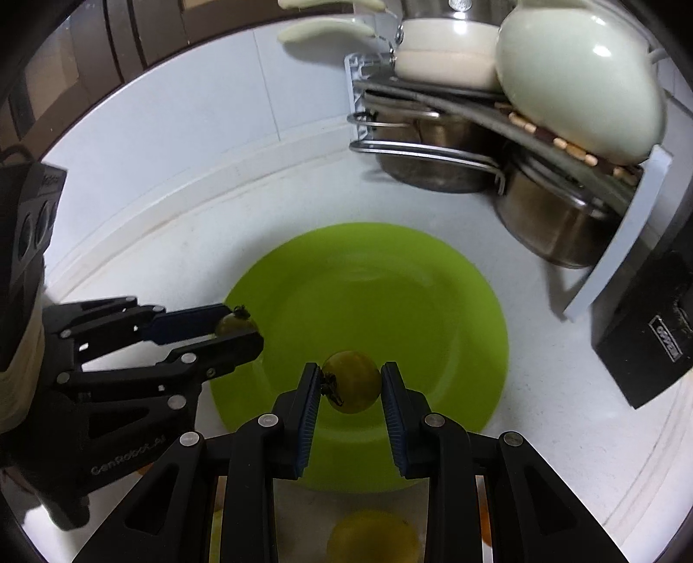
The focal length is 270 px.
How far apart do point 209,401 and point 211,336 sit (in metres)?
0.05

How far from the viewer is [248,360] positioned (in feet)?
0.44

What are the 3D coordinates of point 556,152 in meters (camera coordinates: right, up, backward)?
(0.137, 0.097, -0.118)

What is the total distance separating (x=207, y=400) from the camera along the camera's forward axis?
0.588 ft

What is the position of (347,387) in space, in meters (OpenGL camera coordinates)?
(-0.001, -0.036, -0.102)

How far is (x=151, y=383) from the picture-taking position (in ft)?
0.25

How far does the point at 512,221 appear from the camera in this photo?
236mm

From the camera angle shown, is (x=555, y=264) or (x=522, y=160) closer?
(x=522, y=160)

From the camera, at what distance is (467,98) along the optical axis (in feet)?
0.60

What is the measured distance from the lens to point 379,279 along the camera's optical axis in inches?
8.79

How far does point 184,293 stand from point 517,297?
332 mm

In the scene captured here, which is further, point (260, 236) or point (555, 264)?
point (260, 236)

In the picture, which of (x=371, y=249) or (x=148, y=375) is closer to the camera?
(x=148, y=375)

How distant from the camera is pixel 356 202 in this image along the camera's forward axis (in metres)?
0.30

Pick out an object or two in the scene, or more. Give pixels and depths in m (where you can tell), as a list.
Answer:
- yellow round fruit (372,538)
- white speckled counter (563,389): 0.148 m

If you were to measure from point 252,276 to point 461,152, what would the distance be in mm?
243

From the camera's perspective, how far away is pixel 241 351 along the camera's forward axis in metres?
0.13

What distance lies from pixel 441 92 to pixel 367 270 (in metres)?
0.20
